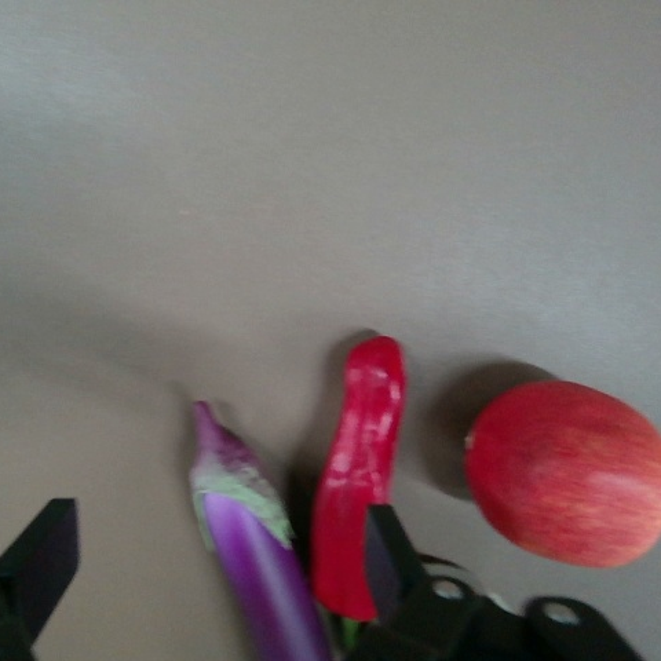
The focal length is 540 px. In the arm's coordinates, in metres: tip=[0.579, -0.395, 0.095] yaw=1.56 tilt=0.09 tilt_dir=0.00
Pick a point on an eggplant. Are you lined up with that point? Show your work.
Eggplant: pixel (258, 552)
Going straight down, the gripper lands at: (232, 441)
Gap right in the picture ≈ 0.012 m
Gap up in the picture ≈ -0.050 m
Picture right, in the arm's axes = (cos(yaw), sin(yaw)) = (cos(1.56), sin(1.56)) = (0.011, 1.000)
Picture up, in the arm's axes = (-sin(yaw), cos(yaw)) = (-1.000, 0.011)
Move = gap right · picture right + gap up · picture up = 0.012 · (0.011, 1.000) + (-0.050) · (-1.000, 0.011) = (0.050, 0.011) m
Target = tip + move = (0.579, -0.395) + (0.050, 0.011) = (0.629, -0.384) m
Distance to move = √(0.050² + 0.011²) = 0.051 m
Lined up (within 0.02 m)? 0.051 ≥ 0.02, so no
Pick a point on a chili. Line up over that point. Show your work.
Chili: pixel (360, 456)
Going straight down, the gripper lands at: (232, 441)
Gap right in the picture ≈ 0.057 m
Gap up in the picture ≈ -0.004 m
Picture right, in the arm's axes = (cos(yaw), sin(yaw)) = (cos(1.56), sin(1.56)) = (0.011, 1.000)
Picture up, in the arm's axes = (-sin(yaw), cos(yaw)) = (-1.000, 0.011)
Move = gap right · picture right + gap up · picture up = 0.057 · (0.011, 1.000) + (-0.004) · (-1.000, 0.011) = (0.005, 0.057) m
Target = tip + move = (0.579, -0.395) + (0.005, 0.057) = (0.584, -0.338) m
Distance to move = √(0.005² + 0.057²) = 0.057 m
Lined up already (within 0.02 m)? 0.057 ≥ 0.02, so no
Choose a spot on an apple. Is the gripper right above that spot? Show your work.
Apple: pixel (570, 473)
Going straight down, the gripper lands at: (232, 441)
Gap right in the picture ≈ 0.130 m
Gap up in the picture ≈ 0.001 m
Picture right, in the arm's axes = (cos(yaw), sin(yaw)) = (cos(1.56), sin(1.56)) = (0.011, 1.000)
Picture up, in the arm's axes = (-sin(yaw), cos(yaw)) = (-1.000, 0.011)
Move = gap right · picture right + gap up · picture up = 0.130 · (0.011, 1.000) + 0.001 · (-1.000, 0.011) = (0.000, 0.130) m
Target = tip + move = (0.579, -0.395) + (0.000, 0.130) = (0.579, -0.265) m
Distance to move = √(0.000² + 0.130²) = 0.130 m
Lined up (within 0.02 m)? 0.130 ≥ 0.02, so no
